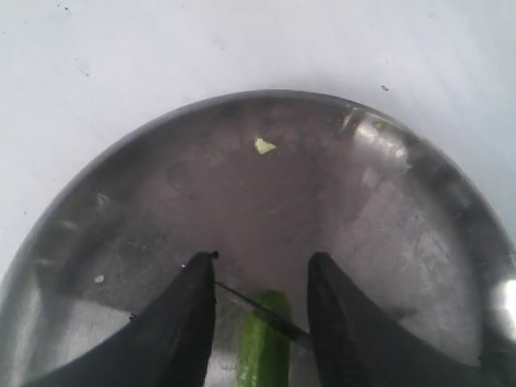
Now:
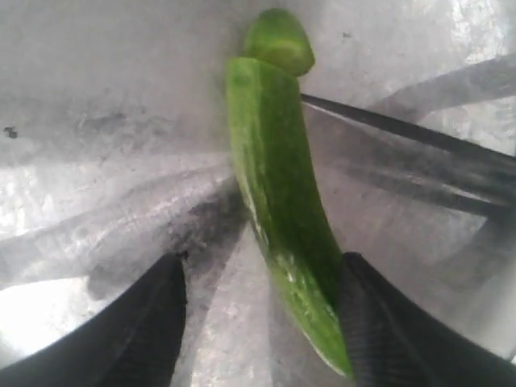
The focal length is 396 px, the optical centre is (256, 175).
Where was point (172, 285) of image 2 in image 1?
on the gripper
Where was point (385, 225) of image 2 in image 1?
out of view
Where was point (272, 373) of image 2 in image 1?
out of view
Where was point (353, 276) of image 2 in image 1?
on the gripper
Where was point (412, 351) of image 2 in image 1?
on the gripper
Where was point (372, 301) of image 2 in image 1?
on the gripper
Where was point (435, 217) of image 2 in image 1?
out of view
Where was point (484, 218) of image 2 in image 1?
out of view
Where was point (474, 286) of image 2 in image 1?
out of view
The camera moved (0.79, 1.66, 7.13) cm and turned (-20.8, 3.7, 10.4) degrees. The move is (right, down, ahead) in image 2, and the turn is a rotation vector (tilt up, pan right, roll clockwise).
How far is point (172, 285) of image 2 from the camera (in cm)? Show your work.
Same point in image 1: it moves with the camera, so can't triangulate
Estimated depth ≈ 9.9 cm
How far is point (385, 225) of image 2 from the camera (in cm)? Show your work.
Same point in image 1: out of view, so can't triangulate
Estimated depth ≈ 15.8 cm
